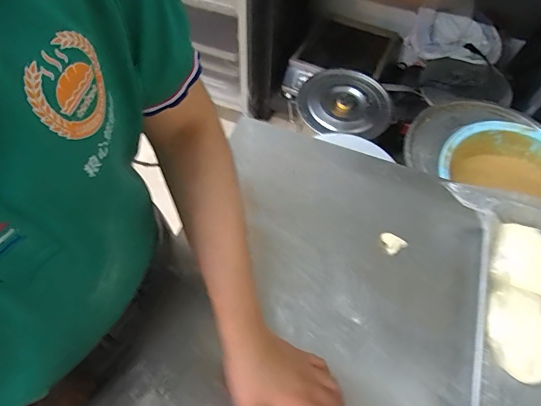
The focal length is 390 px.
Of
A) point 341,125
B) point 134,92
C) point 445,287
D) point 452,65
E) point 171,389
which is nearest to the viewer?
point 134,92

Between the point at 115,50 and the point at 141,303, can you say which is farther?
the point at 141,303

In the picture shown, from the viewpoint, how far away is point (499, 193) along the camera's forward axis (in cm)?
53.9

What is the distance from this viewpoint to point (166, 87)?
1.002 feet

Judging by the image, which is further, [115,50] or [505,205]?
[505,205]

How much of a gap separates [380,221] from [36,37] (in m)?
0.490

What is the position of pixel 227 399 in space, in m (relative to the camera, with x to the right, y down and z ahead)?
(-0.049, 0.228, 0.450)

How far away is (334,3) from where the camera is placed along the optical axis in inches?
75.89

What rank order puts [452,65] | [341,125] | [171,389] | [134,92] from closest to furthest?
[134,92] < [171,389] < [341,125] < [452,65]

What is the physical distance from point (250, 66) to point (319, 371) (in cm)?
122.4

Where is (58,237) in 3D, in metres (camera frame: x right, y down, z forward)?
(-0.117, 0.019, 0.214)

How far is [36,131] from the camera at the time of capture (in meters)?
0.191

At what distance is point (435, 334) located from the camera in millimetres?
488

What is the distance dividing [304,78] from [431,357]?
1.335m

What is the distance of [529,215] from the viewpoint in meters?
0.534

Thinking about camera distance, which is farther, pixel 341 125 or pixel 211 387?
pixel 341 125

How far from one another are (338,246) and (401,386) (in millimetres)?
188

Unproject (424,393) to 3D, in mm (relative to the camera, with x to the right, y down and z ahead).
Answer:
(178, 220, 448)

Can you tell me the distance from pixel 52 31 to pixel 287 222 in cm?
39.9

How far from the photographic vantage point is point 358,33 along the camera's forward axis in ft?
6.035

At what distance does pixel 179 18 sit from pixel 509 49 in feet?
6.063

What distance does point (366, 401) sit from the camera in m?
0.443

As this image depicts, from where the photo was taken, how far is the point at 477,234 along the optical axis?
1.875 ft
